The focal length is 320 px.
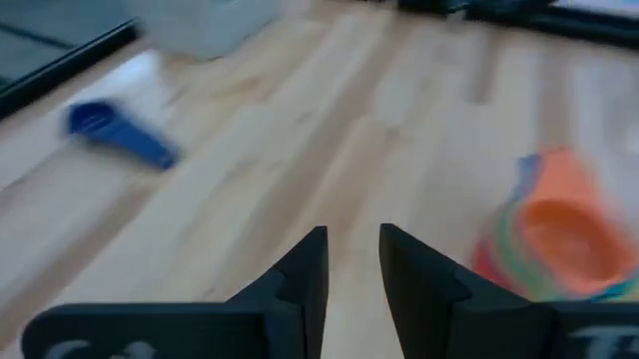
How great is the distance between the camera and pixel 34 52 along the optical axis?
200.7cm

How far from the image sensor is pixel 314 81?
404mm

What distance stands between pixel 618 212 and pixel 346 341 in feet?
0.880

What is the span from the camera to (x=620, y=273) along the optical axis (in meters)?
0.178

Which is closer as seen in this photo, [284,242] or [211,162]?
[284,242]

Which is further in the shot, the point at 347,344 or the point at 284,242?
the point at 284,242

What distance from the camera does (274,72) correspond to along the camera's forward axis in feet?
1.365

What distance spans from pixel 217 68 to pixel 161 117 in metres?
0.107

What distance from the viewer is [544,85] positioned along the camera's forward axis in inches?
15.96

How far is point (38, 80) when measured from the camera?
378 mm

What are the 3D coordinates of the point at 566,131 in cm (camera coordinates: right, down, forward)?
(26.8, -5.7, 35.1)

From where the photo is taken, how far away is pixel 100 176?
30.6 centimetres

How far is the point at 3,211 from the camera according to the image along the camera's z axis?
0.280m

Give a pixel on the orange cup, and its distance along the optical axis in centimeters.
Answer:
(564, 234), 20.4 centimeters

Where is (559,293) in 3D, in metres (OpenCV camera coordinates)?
(0.128, 0.060, 0.173)

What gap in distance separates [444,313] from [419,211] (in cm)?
23.1

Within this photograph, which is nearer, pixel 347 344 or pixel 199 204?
pixel 347 344

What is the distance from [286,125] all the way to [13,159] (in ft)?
0.895
